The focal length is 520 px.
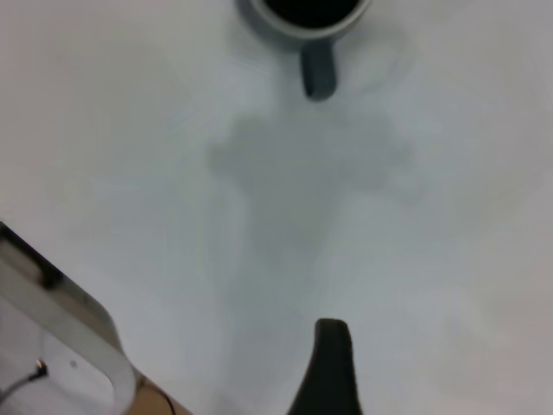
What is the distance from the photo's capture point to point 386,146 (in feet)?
1.418

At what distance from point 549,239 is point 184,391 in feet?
1.152

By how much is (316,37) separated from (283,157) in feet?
0.405

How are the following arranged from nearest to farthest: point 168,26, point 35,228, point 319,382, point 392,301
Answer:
point 319,382 < point 168,26 < point 35,228 < point 392,301

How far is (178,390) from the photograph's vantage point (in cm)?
47.6

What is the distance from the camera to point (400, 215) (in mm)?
450

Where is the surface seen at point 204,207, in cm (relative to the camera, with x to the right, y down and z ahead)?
(-5.6, -0.3, 43.5)

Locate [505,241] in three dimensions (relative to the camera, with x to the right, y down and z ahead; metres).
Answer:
(0.205, 0.026, 0.464)

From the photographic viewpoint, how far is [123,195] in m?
0.427

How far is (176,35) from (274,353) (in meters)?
0.282

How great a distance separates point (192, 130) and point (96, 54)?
0.089 metres

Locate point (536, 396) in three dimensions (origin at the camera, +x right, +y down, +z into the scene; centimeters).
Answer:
(25.4, 17.7, 50.9)

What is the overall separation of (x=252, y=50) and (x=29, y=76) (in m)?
0.169

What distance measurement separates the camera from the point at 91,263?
0.440m

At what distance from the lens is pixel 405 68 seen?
415 millimetres

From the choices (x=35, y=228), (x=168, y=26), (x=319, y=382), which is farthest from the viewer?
(x=35, y=228)

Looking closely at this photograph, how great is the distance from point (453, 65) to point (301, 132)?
130 mm

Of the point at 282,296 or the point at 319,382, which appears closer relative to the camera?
the point at 319,382

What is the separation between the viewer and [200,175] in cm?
42.7

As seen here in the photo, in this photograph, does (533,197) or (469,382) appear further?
(469,382)

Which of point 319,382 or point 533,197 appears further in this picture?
point 533,197

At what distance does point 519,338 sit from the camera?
1.611 feet

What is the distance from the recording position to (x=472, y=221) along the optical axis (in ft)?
1.497
